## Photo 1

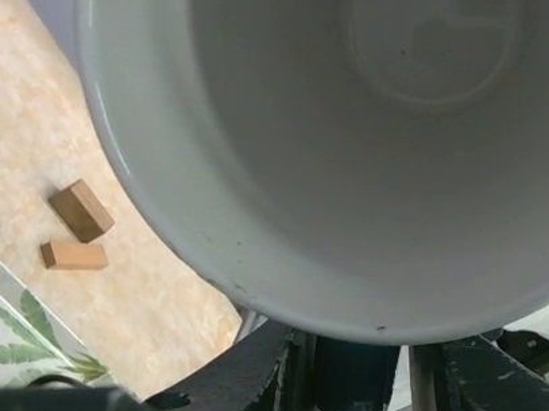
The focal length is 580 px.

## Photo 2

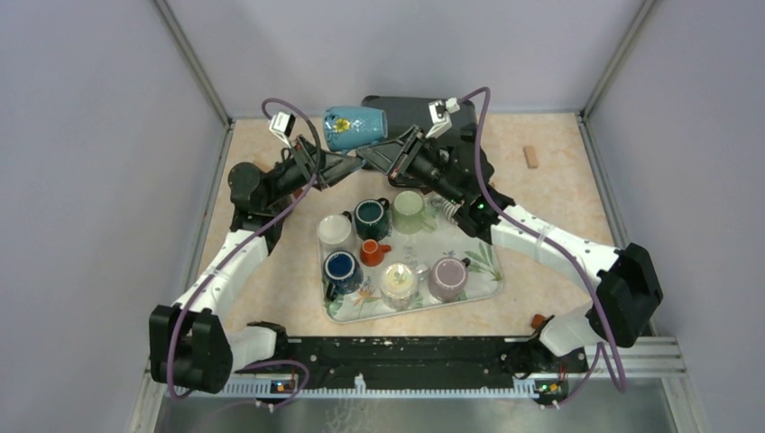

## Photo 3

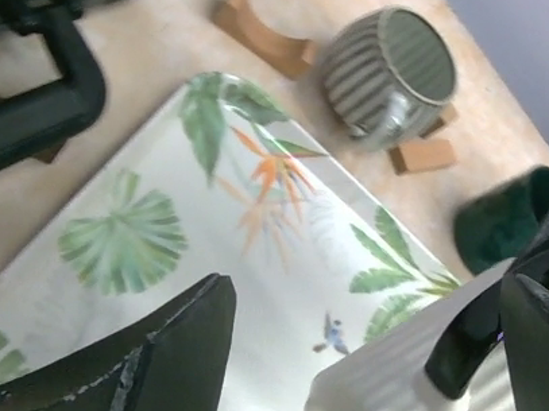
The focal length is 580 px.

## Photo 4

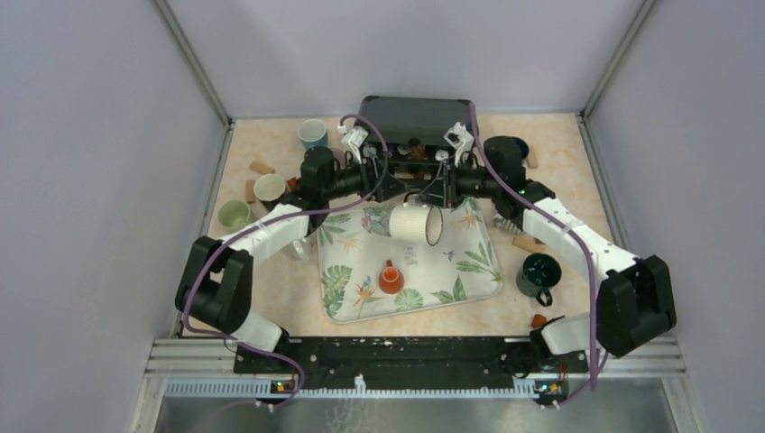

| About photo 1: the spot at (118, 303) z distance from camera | 67cm. |
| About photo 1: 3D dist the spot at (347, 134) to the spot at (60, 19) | 82cm. |
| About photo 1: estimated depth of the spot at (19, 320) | 54cm. |
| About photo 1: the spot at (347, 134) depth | 12cm. |
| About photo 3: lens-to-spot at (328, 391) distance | 18cm. |
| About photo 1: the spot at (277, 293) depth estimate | 9cm. |
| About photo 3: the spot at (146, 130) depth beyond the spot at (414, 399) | 19cm. |
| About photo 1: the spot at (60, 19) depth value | 84cm. |
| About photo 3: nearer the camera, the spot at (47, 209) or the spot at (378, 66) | The spot at (47, 209). |
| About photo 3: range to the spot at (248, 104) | 41cm. |
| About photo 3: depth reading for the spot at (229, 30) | 43cm. |
